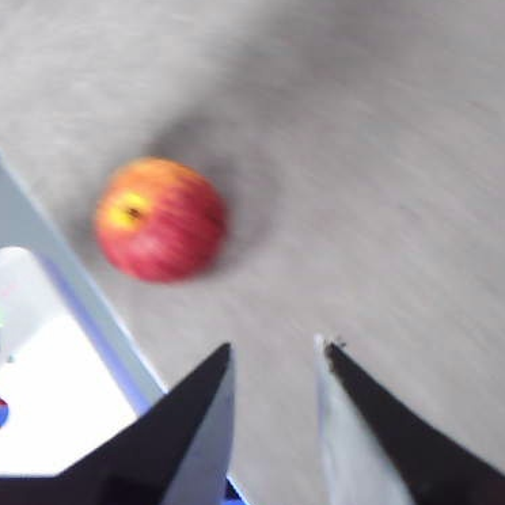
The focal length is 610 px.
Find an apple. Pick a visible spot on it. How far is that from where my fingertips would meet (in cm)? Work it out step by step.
Where the fingertips would meet: pixel (280, 357), depth ≈ 13.4 cm
Apple: pixel (159, 215), depth ≈ 33.2 cm
Ahead = object depth - fingertip depth = 33.2 - 13.4 = 19.8 cm
Right of the fingertips ≈ -6.6 cm
Down from the fingertips ≈ -3.9 cm
Distance = sqrt(ahead^2 + right^2 + down^2) = sqrt(19.8^2 + (-6.6)^2 + (-3.9)^2) = 21.2 cm
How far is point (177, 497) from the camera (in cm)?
8.1
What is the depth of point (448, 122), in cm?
35.3
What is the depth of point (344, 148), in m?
0.377
